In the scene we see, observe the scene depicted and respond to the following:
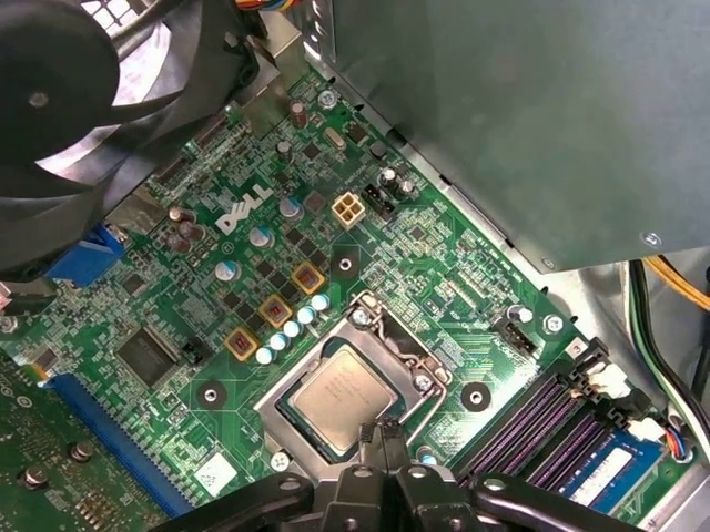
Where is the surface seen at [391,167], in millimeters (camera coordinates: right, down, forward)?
(14, -41, 174)

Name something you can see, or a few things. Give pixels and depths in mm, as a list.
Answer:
- metal-framed socket (389, 321): 177 mm
- cpu (337, 394): 171 mm

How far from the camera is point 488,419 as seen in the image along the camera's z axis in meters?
0.177

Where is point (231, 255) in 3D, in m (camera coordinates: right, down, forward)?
(-0.051, -0.007, 0.181)

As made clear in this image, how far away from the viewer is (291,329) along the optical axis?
17.1 centimetres

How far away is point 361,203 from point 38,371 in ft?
0.462

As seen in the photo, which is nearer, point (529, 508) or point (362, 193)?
point (529, 508)

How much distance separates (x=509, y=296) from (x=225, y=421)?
0.126 m

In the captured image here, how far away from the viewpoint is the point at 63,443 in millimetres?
146

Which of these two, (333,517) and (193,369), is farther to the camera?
(193,369)

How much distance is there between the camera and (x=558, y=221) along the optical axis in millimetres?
146

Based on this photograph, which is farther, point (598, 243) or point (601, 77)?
point (598, 243)

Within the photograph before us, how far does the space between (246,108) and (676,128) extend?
13.0 centimetres

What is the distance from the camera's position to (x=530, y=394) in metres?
0.175

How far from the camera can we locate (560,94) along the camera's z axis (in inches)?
4.01

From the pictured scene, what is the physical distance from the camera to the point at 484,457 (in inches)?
6.72

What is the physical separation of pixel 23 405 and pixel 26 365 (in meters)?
0.023

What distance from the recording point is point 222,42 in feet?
0.380
